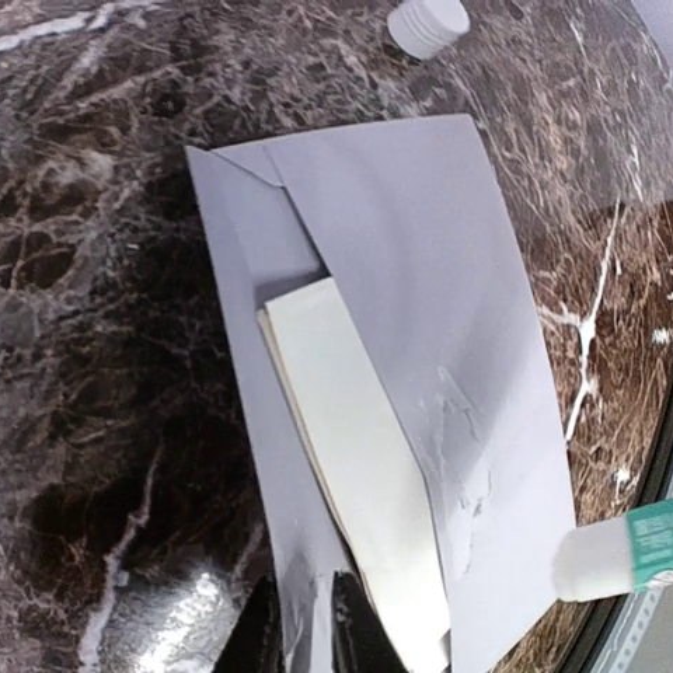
(1) Turning the photo 90 degrees so its right edge becomes the bottom, would the small white cap located at (425, 27) be above or below the gripper?
Solution: Below.
(2) If y coordinates were measured upward from the bottom edge of the photo, which of the envelope located at (390, 209) or the small white cap located at (425, 27) would have the larger y?
Solution: The small white cap.
